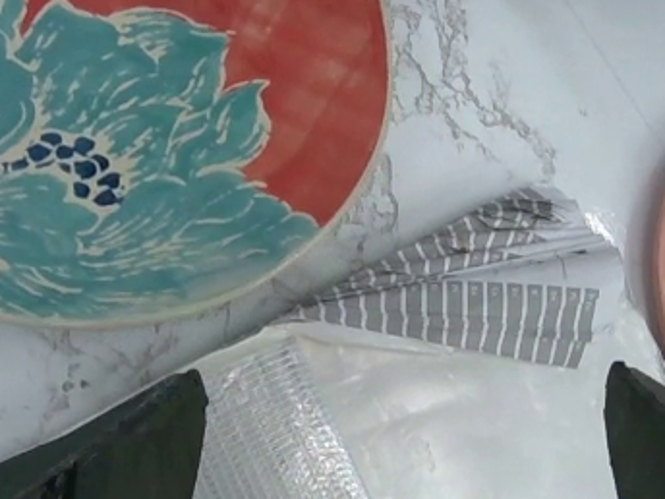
To narrow the gripper's gap from the red plate seen at (72, 58), is a move to the left or to the right needed?
=> left
Which vertical direction in the frame gets the striped cloth seen at (457, 300) over to the red plate seen at (72, 58)?
=> up
Pretend the robot grabs the red plate seen at (72, 58) and brings it to the striped cloth seen at (457, 300). Does the gripper carry it left or right in the frame?
=> right
